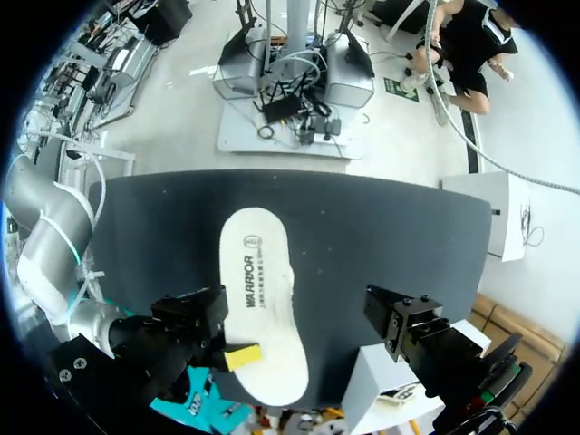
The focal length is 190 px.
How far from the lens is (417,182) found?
1049 millimetres

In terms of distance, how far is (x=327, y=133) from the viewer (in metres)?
0.878

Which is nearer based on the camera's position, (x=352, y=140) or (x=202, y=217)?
(x=202, y=217)

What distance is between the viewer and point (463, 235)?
336 mm

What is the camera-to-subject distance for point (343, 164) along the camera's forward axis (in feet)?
3.351

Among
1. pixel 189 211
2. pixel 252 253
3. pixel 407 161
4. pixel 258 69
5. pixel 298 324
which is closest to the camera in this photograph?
pixel 252 253

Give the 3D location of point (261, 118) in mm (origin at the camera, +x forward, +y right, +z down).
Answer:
(899, -198, -571)

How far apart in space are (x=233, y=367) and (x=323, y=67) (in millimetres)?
1119

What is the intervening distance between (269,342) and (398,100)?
1.469m

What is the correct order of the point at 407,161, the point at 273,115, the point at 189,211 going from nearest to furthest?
1. the point at 189,211
2. the point at 273,115
3. the point at 407,161

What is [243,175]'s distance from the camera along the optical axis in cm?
31.1

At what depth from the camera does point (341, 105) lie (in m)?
0.899

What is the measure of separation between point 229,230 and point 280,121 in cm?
91.6

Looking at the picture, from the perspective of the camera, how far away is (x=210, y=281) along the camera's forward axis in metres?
0.335

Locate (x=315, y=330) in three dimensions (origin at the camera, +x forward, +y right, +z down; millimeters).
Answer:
(353, 36, 218)

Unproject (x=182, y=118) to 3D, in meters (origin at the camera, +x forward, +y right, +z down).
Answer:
(0.951, -0.767, -0.707)

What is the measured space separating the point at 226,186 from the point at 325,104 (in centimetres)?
86.2

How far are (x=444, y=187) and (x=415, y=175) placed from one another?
25.9 cm

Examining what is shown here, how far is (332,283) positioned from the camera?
33.9cm

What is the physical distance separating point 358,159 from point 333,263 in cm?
86.4

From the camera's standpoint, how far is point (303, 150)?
934 millimetres

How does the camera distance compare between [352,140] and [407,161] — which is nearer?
[352,140]

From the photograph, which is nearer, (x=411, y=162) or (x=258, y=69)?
(x=258, y=69)
